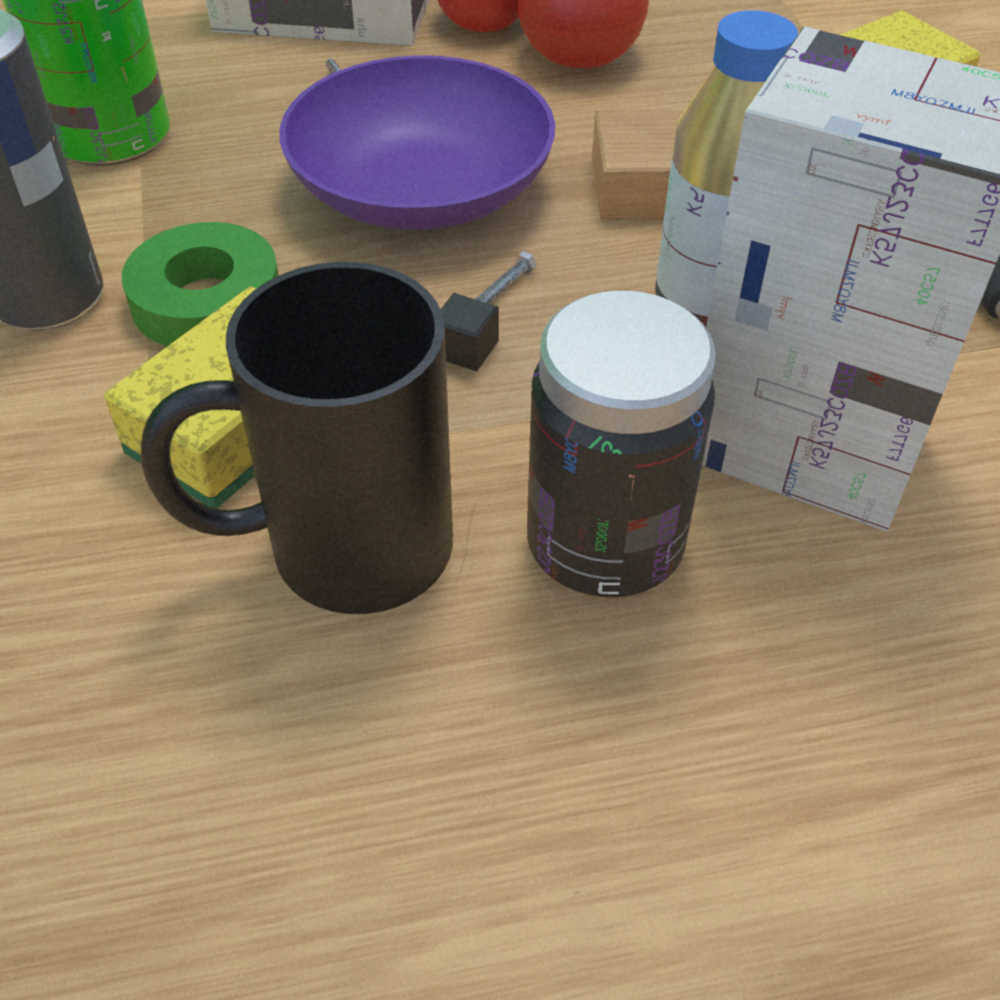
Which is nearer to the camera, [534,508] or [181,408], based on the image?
[181,408]

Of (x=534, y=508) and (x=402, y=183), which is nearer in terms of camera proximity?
(x=534, y=508)

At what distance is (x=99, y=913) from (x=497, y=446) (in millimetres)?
235

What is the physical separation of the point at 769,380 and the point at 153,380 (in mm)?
242

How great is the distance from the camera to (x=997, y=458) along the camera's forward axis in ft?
1.62

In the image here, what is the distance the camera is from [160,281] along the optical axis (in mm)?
536

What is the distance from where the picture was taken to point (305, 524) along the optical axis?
403 millimetres

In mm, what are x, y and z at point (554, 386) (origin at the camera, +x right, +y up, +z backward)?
(18, 37, -377)

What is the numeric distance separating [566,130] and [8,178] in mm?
304

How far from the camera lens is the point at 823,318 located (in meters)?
0.41

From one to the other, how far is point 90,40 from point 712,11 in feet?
1.26

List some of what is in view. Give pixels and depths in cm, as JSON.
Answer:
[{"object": "bowl", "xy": [417, 140], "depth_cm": 64.0}, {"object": "box", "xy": [850, 268], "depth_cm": 39.0}]

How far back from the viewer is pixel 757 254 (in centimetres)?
40.3

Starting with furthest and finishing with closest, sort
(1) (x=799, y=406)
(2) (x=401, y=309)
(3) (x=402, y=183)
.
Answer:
(3) (x=402, y=183) > (1) (x=799, y=406) > (2) (x=401, y=309)

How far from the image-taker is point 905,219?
0.37 meters

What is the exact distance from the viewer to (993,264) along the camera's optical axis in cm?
36.5

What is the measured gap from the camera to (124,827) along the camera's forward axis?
0.38m

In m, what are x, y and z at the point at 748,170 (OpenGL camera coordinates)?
(0.081, 0.108, -0.382)
